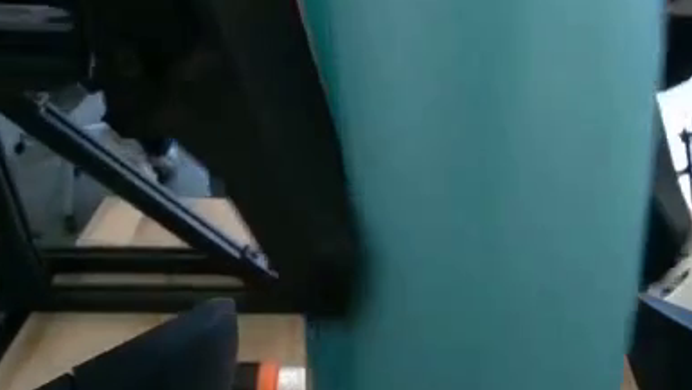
Give the depth of the spot at [311, 189] relative to the camera. Use centimeters. 6.2
Using depth, how far is the spot at [389, 239] from the spot at [22, 243]? Use centimeters. 51.9
Report the depth value at the spot at [236, 281]. Use centimeters. 55.5
Which is farther away in this picture, the spot at [347, 279] or the spot at [22, 243]? spot at [22, 243]
